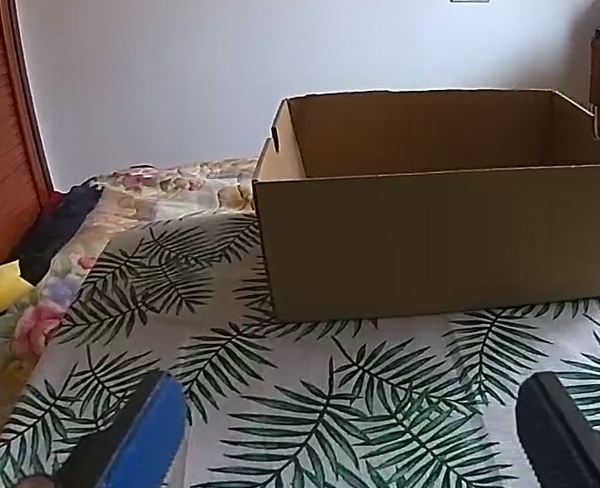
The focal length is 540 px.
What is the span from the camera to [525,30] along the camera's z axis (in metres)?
2.008

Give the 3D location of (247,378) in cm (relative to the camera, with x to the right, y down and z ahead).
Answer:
(-3.8, 9.4, 36.7)

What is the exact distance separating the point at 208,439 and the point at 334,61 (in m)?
1.986

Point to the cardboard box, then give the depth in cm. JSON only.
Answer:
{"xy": [458, 217], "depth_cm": 36.0}

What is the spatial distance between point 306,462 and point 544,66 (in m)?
2.262

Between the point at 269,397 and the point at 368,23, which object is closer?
the point at 269,397

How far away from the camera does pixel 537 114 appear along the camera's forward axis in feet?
1.775

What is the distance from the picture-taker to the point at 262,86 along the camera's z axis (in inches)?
84.50

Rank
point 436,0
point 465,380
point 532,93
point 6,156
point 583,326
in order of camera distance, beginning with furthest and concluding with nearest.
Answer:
point 436,0
point 6,156
point 532,93
point 583,326
point 465,380

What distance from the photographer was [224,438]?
31.8cm

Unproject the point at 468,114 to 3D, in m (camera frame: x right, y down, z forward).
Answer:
(0.181, -0.141, 0.550)

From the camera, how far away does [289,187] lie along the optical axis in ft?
1.168

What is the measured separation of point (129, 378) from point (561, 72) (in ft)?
7.547

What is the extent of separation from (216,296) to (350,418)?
0.183 metres

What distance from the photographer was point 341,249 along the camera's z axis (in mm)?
379

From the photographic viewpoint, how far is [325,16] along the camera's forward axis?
2.006 metres

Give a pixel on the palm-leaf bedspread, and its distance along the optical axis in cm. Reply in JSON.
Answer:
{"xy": [375, 444], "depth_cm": 30.2}

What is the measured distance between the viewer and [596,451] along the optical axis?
7.9 centimetres

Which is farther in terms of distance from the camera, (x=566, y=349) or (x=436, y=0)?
(x=436, y=0)
